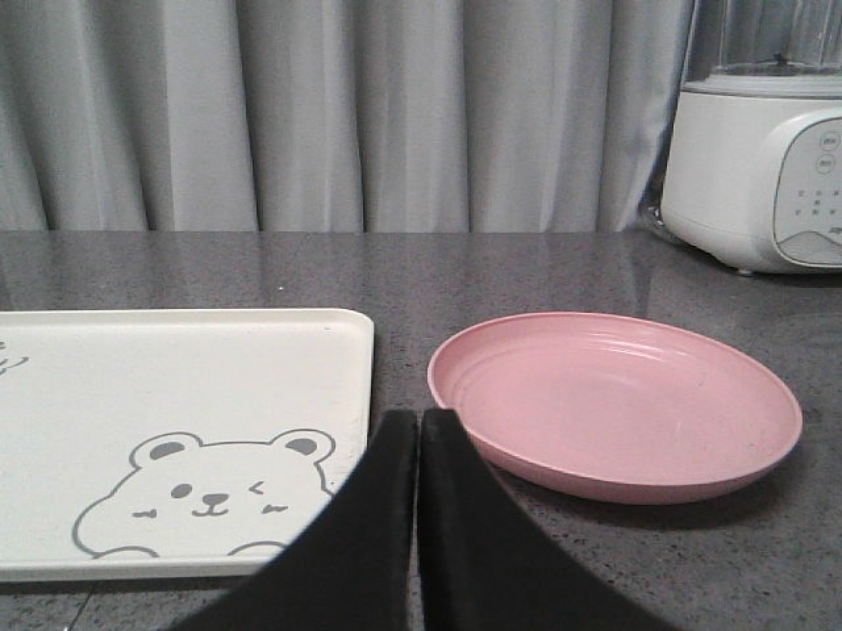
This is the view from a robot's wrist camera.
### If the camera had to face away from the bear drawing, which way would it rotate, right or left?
right

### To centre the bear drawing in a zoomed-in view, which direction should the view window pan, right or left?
left

